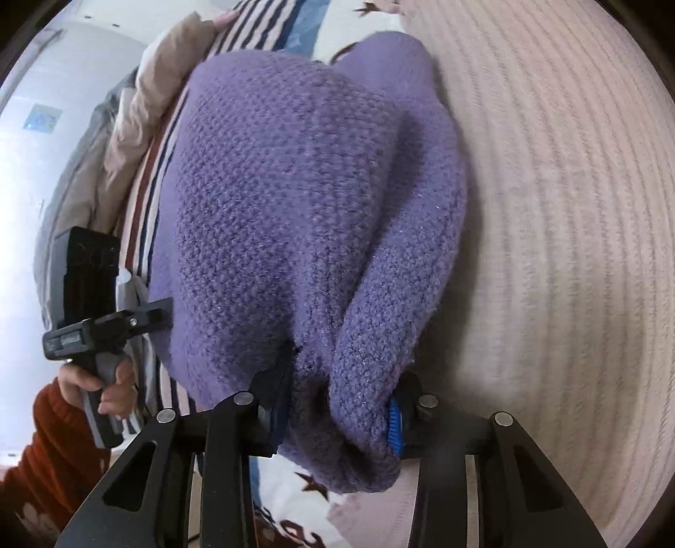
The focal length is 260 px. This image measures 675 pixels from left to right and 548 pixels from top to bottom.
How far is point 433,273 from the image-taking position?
86 mm

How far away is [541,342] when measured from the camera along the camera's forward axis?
0.088 m

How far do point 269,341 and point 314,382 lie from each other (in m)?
0.027

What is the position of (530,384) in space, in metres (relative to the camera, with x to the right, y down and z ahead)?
(0.091, 0.046, 0.087)

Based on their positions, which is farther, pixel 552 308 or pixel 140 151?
pixel 140 151

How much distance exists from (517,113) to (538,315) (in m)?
0.110

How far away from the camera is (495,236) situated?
104mm

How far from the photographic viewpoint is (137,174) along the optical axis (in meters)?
0.548

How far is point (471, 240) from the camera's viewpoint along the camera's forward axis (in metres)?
0.111

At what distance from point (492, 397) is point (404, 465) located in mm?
65

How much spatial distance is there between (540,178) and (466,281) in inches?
2.71

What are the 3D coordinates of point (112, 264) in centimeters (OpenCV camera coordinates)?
(-20.9, -2.0, 18.1)

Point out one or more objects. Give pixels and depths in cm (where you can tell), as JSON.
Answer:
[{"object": "sweater", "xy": [274, 210]}, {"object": "star-printed sheet", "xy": [304, 497], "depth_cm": 20.9}, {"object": "pink ribbed garment", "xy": [548, 210], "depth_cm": 8.9}]

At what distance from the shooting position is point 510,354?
0.097 metres

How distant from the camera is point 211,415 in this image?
0.212 ft

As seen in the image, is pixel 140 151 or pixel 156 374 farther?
pixel 140 151

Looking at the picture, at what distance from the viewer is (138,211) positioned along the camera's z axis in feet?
1.655
